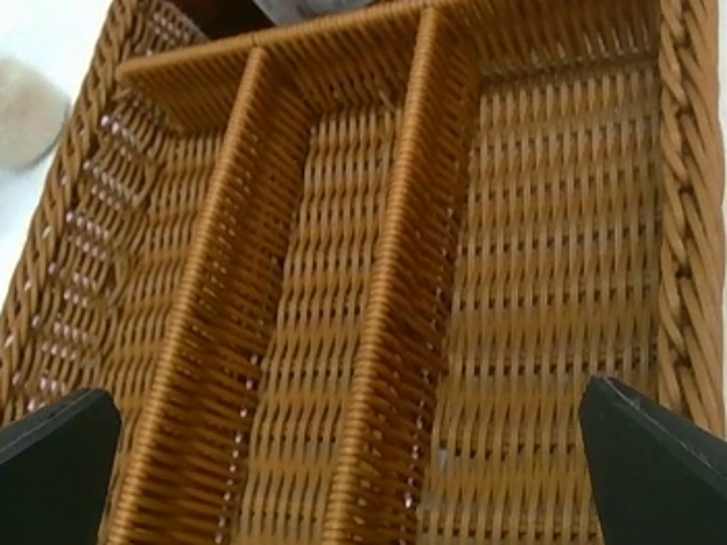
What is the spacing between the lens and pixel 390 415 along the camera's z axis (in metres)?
0.268

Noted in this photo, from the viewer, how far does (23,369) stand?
0.353m

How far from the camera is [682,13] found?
0.262 meters

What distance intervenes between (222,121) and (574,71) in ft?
0.573

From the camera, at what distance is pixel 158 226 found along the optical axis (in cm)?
41.4

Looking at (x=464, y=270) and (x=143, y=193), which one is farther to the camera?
(x=143, y=193)

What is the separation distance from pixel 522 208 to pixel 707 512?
9.33 inches

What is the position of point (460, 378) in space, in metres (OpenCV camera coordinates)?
(0.036, 0.039, 0.300)

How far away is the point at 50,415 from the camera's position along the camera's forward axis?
0.123 m

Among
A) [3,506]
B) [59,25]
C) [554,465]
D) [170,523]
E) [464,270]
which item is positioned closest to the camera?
[3,506]

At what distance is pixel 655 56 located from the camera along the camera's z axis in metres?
0.321

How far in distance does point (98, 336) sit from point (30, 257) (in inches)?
1.91

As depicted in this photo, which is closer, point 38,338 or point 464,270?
point 464,270

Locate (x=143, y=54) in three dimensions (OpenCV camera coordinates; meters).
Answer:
(-0.114, -0.112, 0.425)

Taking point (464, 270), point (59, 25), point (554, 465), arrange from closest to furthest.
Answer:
point (554, 465) → point (464, 270) → point (59, 25)

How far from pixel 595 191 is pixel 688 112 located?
0.214ft

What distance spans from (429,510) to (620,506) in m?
0.166

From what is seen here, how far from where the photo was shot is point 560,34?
0.320 m

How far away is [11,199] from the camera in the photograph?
1.669ft

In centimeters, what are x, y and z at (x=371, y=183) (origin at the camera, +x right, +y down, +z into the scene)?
(0.4, -3.9, 36.2)

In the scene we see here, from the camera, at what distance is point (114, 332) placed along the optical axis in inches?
15.50

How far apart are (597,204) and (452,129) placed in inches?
2.53

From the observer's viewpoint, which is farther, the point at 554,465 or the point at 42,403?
the point at 42,403
